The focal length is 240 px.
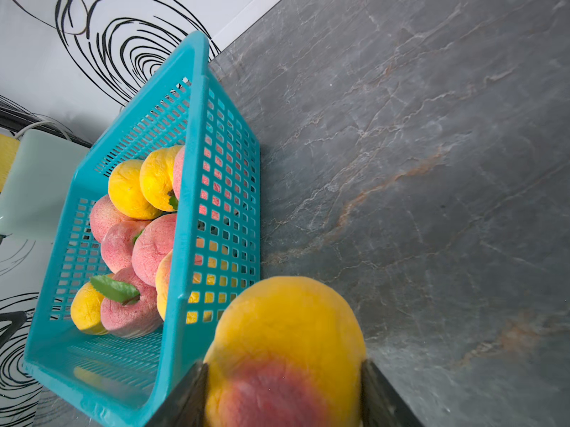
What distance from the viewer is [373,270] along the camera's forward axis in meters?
0.169

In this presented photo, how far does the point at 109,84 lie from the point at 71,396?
0.599m

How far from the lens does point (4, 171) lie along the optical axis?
49.4 cm

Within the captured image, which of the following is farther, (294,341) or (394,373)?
(394,373)

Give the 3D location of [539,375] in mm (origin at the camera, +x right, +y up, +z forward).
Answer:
(119, -71, 113)

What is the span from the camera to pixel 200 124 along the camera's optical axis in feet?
0.508

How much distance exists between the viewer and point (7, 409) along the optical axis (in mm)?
562

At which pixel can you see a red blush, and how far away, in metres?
[276, 399], 0.073 metres

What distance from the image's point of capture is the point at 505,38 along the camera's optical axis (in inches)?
6.03

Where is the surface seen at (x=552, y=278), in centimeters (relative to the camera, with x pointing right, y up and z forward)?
(13.0, -3.0, 11.7)

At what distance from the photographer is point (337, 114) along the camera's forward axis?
0.220 meters

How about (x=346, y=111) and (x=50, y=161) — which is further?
(x=50, y=161)

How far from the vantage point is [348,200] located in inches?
7.60

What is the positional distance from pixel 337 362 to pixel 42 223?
2.305 feet

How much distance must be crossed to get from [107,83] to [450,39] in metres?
0.657

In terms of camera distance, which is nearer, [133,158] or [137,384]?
[137,384]

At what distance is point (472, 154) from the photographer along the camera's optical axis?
0.149 m

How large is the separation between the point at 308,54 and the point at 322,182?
0.485 ft
